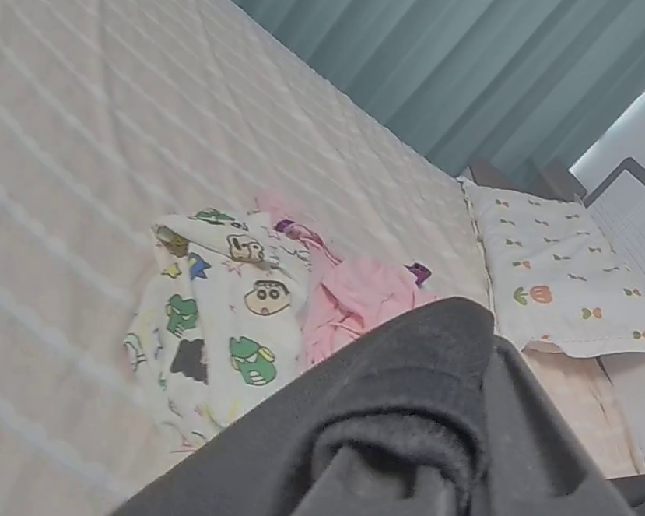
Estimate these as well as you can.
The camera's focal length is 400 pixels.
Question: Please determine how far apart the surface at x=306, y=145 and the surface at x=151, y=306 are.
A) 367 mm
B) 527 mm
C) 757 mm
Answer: B

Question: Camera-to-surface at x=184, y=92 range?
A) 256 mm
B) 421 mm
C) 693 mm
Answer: C

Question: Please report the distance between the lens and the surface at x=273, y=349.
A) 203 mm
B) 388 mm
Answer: B

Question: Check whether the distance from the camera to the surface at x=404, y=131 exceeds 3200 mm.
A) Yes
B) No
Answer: B

